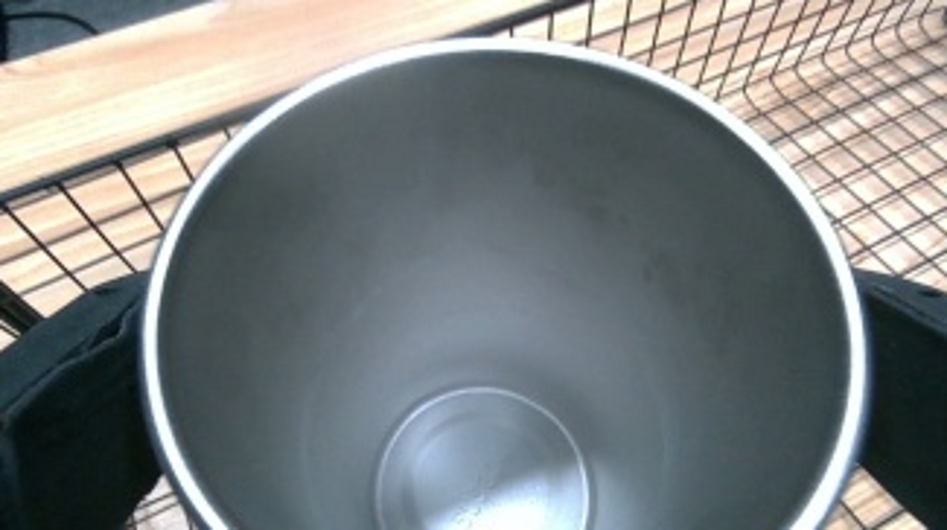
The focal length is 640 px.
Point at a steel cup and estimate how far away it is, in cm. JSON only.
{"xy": [502, 324], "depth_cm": 15.3}
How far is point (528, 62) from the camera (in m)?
0.093
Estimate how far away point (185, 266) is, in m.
0.075
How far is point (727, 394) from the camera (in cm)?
8.9
